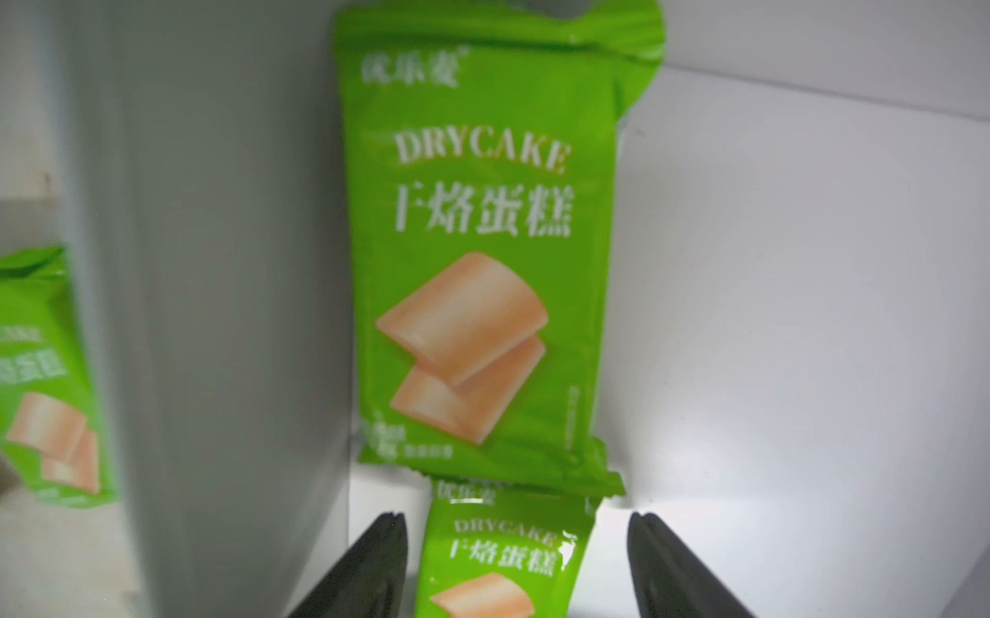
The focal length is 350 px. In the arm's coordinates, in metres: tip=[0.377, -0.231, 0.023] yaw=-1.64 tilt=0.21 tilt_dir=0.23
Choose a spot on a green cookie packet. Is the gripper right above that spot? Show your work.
Green cookie packet: at (506, 557)
Going straight down, the gripper lands at: (503, 516)
Offset right in the image ≈ 0.002 m
Offset up in the image ≈ -0.002 m
Image right, in the arm's axes = (cos(yaw), sin(yaw)) = (cos(-1.64), sin(-1.64)) = (-0.069, -0.998)
Image up, in the arm's axes = (-sin(yaw), cos(yaw)) = (0.998, -0.069)
Move = offset right × image right + offset up × image up = 0.002 × (-0.069, -0.998) + (-0.002) × (0.998, -0.069) = (-0.002, -0.002) m
Target = tip + move = (0.377, -0.231) + (-0.002, -0.002) = (0.375, -0.233) m
Length of the move = √((-0.002)² + (-0.002)²) = 0.003 m
Lined up (within 0.02 m)? 0.003 < 0.02, so yes
